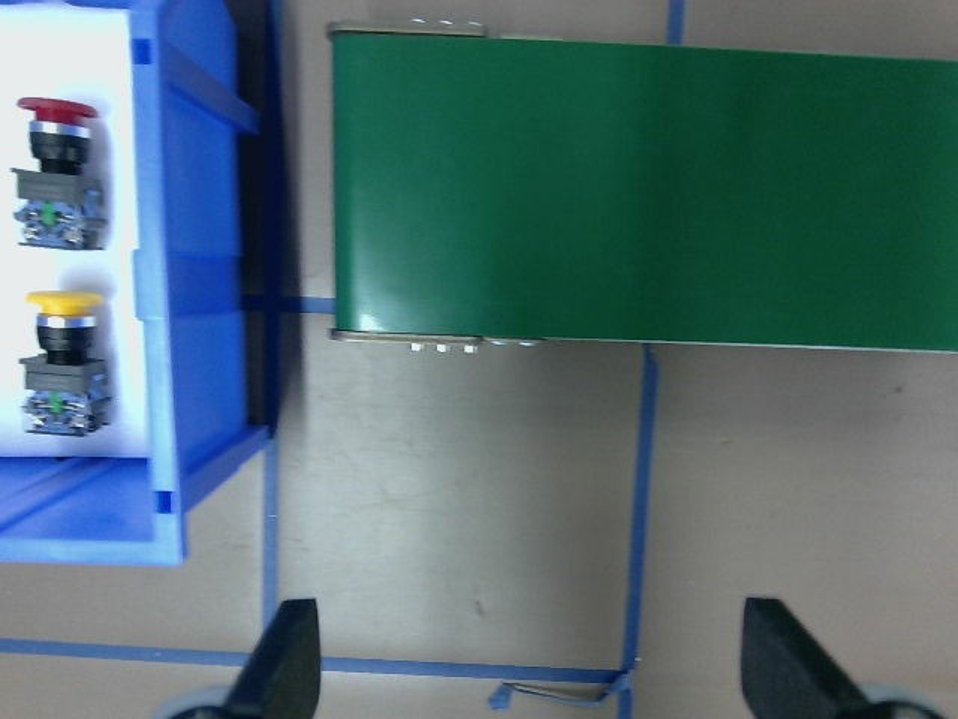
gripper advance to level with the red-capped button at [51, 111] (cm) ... 22
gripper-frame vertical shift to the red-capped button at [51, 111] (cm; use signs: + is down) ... -16
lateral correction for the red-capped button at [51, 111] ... left
